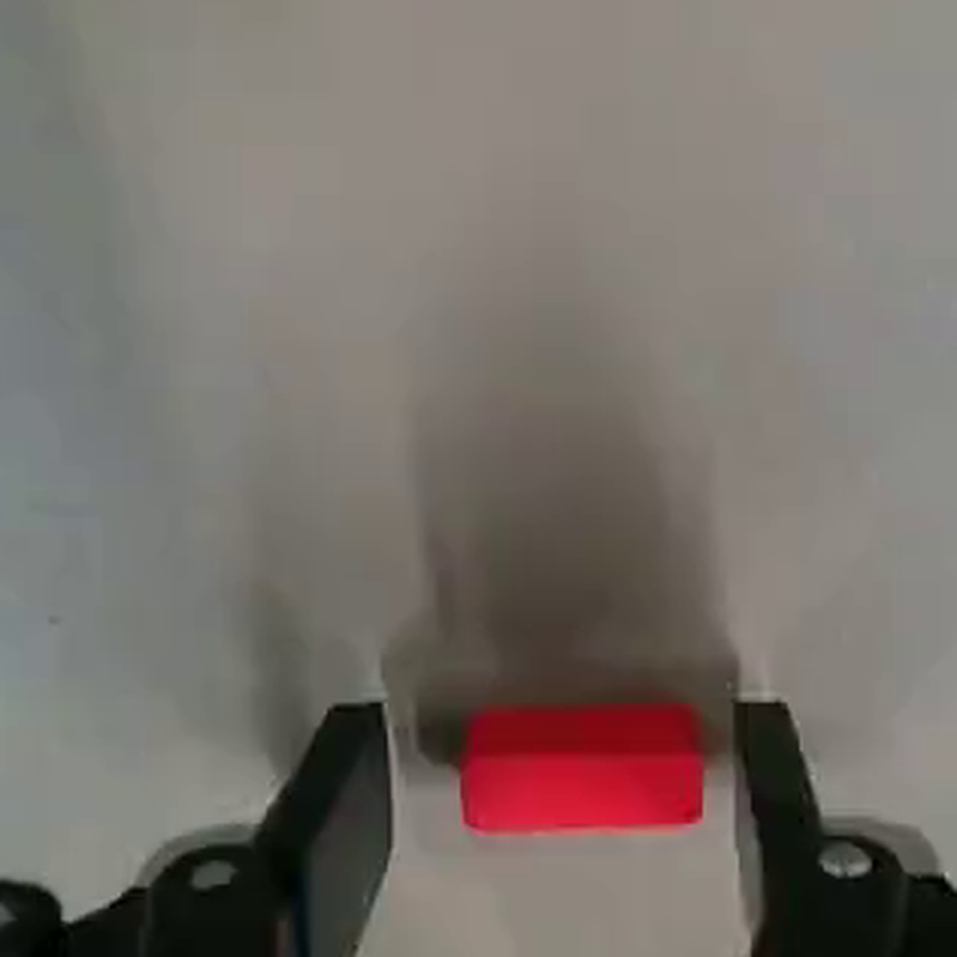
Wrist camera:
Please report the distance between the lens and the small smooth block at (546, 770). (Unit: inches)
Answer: I'd estimate 5.9 in.
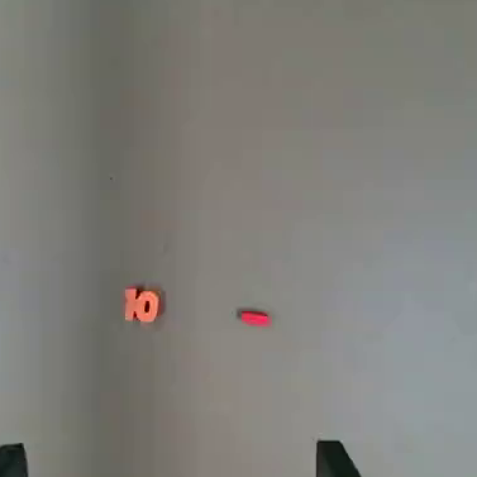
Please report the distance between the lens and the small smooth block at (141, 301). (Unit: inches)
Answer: I'd estimate 22.8 in.
